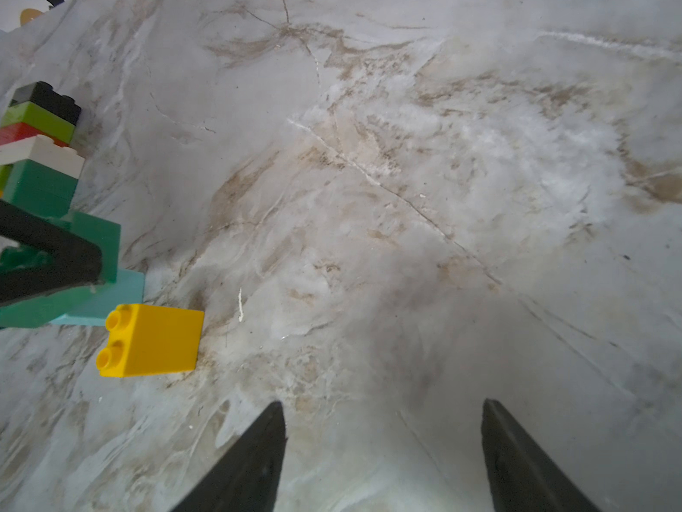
The gap from the gripper tips to the light blue lego brick at (x=124, y=291) is around 18.4 centimetres.
The lateral offset of the yellow brick at (x=153, y=334) from the gripper fingertips is 11.7 centimetres to the left.
Only counting the approach direction, the yellow brick at (x=153, y=334) is forward of the fingertip plane by 4.9 centimetres.
